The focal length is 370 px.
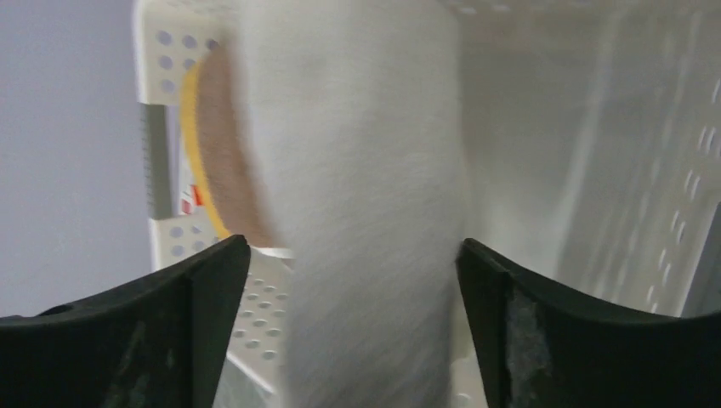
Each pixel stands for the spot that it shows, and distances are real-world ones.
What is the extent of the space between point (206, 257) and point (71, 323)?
0.05 meters

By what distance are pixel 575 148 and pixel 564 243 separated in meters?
0.04

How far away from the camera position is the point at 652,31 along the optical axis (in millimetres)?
140

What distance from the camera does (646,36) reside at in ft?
0.46

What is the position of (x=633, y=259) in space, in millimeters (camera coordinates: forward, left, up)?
(157, -114, -25)

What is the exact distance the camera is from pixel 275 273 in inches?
10.91

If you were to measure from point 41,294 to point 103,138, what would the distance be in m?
0.12

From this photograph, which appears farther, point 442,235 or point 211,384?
point 442,235

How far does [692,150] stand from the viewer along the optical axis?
13.9 centimetres

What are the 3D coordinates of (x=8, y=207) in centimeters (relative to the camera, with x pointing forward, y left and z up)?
(23.6, 23.2, -0.4)

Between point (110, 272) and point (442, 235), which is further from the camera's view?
point (110, 272)

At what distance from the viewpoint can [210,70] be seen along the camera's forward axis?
8.09 inches

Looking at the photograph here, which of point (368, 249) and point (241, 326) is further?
point (241, 326)

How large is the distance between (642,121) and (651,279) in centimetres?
6.6

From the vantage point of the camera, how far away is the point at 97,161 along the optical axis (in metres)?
0.27

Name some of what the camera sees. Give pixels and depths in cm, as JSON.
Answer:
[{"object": "cream-white towel", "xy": [366, 212], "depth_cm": 13.8}, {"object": "brown-tan towel", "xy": [234, 170], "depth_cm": 20.7}, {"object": "white perforated basket", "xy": [170, 51], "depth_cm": 23.5}]

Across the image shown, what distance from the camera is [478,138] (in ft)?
0.62

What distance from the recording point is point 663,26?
0.452 ft
